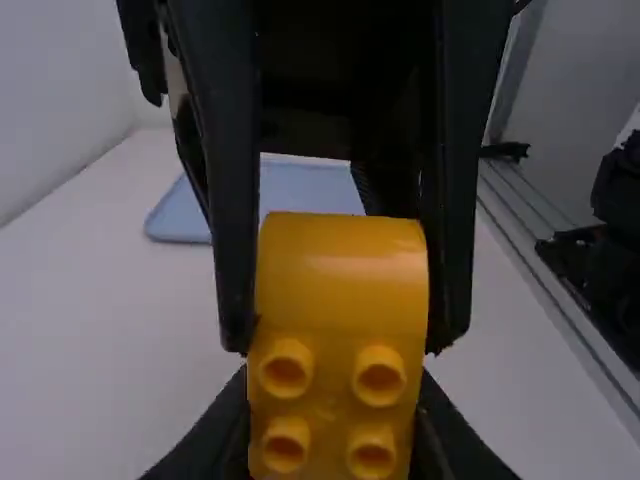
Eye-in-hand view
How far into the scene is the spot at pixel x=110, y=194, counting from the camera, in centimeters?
About 60.2 cm
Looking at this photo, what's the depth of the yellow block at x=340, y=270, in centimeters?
About 6.9 cm
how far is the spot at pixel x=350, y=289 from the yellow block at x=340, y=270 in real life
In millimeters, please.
About 4 mm
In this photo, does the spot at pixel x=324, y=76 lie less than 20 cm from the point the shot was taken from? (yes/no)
Yes
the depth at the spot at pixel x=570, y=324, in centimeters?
About 41.9 cm
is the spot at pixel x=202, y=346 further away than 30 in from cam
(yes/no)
No
